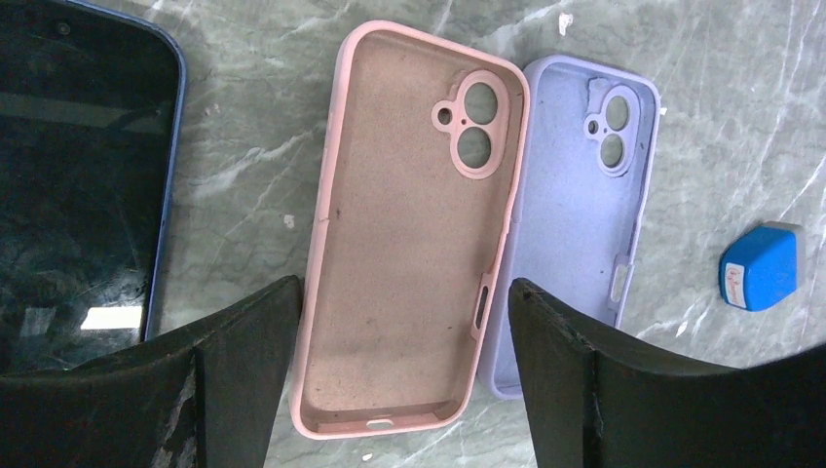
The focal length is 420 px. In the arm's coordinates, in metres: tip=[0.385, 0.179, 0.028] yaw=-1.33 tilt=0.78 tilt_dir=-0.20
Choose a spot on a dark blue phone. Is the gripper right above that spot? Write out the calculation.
Dark blue phone: pixel (93, 70)
Where the gripper would land: (391, 274)
Offset right in the picture: about -0.085 m
Offset up in the picture: about 0.068 m
Picture right, in the arm's axes = (cos(yaw), sin(yaw)) = (cos(-1.33), sin(-1.33)) = (0.238, -0.971)
Picture up, in the arm's axes = (-sin(yaw), cos(yaw)) = (0.971, 0.238)
Move = offset right * picture right + offset up * picture up = -0.085 * (0.238, -0.971) + 0.068 * (0.971, 0.238) = (0.046, 0.099) m
Goal = tip + move = (0.385, 0.179) + (0.046, 0.099) = (0.431, 0.278) m
Length of the move = sqrt(0.046^2 + 0.099^2) = 0.109 m
Lined up (within 0.02 m)? 0.109 >= 0.02, so no
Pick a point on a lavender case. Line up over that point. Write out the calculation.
Lavender case: pixel (583, 189)
Where the gripper would land: (391, 274)
Offset right in the picture: about 0.097 m
Offset up in the picture: about 0.029 m
Picture right, in the arm's axes = (cos(yaw), sin(yaw)) = (cos(-1.33), sin(-1.33)) = (0.238, -0.971)
Picture up, in the arm's axes = (-sin(yaw), cos(yaw)) = (0.971, 0.238)
Move = offset right * picture right + offset up * picture up = 0.097 * (0.238, -0.971) + 0.029 * (0.971, 0.238) = (0.051, -0.087) m
Goal = tip + move = (0.385, 0.179) + (0.051, -0.087) = (0.436, 0.092) m
Length of the move = sqrt(0.051^2 + (-0.087)^2) = 0.101 m
Lined up before the move (within 0.02 m)? 0.101 >= 0.02, so no
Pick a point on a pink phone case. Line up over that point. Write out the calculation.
Pink phone case: pixel (411, 207)
Where the gripper would land: (391, 274)
Offset right in the picture: about 0.008 m
Offset up in the picture: about 0.026 m
Picture right, in the arm's axes = (cos(yaw), sin(yaw)) = (cos(-1.33), sin(-1.33)) = (0.238, -0.971)
Picture up, in the arm's axes = (-sin(yaw), cos(yaw)) = (0.971, 0.238)
Move = offset right * picture right + offset up * picture up = 0.008 * (0.238, -0.971) + 0.026 * (0.971, 0.238) = (0.027, -0.002) m
Goal = tip + move = (0.385, 0.179) + (0.027, -0.002) = (0.412, 0.177) m
Length of the move = sqrt(0.027^2 + (-0.002)^2) = 0.027 m
Lined up before the move (within 0.02 m)? 0.027 >= 0.02, so no
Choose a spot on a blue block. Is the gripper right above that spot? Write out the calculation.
Blue block: pixel (761, 262)
Where the gripper would land: (391, 274)
Offset right in the picture: about 0.226 m
Offset up in the picture: about -0.017 m (measured in the arm's xy plane; from this camera angle, the point appears above the landing spot)
Picture right, in the arm's axes = (cos(yaw), sin(yaw)) = (cos(-1.33), sin(-1.33)) = (0.238, -0.971)
Picture up, in the arm's axes = (-sin(yaw), cos(yaw)) = (0.971, 0.238)
Move = offset right * picture right + offset up * picture up = 0.226 * (0.238, -0.971) + (-0.017) * (0.971, 0.238) = (0.037, -0.223) m
Goal = tip + move = (0.385, 0.179) + (0.037, -0.223) = (0.422, -0.044) m
Length of the move = sqrt(0.037^2 + (-0.223)^2) = 0.226 m
Lined up (within 0.02 m)? 0.226 >= 0.02, so no
